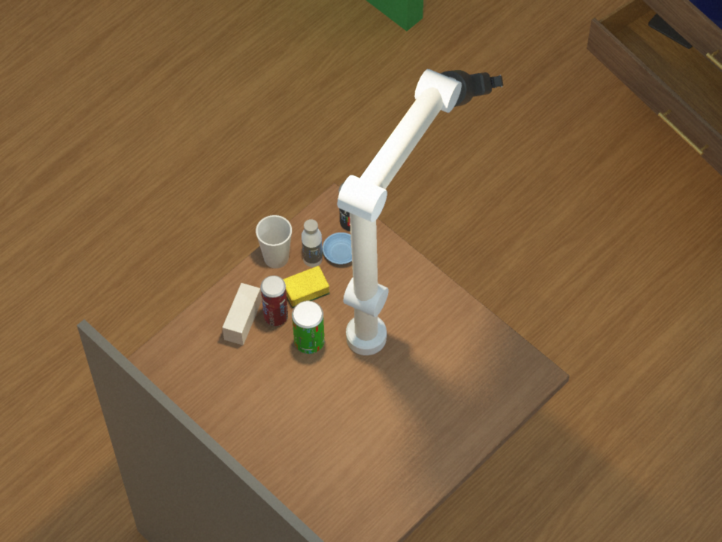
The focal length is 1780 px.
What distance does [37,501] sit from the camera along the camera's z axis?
14.895ft

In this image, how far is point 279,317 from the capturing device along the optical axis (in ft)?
12.526

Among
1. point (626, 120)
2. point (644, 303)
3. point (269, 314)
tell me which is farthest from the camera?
point (626, 120)

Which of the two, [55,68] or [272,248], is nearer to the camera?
[272,248]

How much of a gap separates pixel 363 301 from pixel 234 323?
0.317 metres

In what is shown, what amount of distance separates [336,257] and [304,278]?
0.105m

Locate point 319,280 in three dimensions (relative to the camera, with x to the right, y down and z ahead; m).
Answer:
(-0.091, 0.020, 3.869)

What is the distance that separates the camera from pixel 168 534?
423.8 centimetres

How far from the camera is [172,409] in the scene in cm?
348.1

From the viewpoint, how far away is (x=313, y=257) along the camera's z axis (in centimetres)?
389.3

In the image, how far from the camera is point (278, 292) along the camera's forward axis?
147.31 inches

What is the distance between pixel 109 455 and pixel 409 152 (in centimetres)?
155.9

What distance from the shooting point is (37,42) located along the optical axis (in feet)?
17.385

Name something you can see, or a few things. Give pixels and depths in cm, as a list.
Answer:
- block (242, 314): 380.5 cm
- bottle (311, 244): 384.7 cm

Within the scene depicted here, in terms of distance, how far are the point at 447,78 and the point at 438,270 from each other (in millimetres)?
543

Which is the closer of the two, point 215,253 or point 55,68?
point 215,253

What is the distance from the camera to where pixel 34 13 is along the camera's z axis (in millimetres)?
5355

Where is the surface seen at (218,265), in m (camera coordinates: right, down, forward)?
(-0.393, -0.016, 4.898)
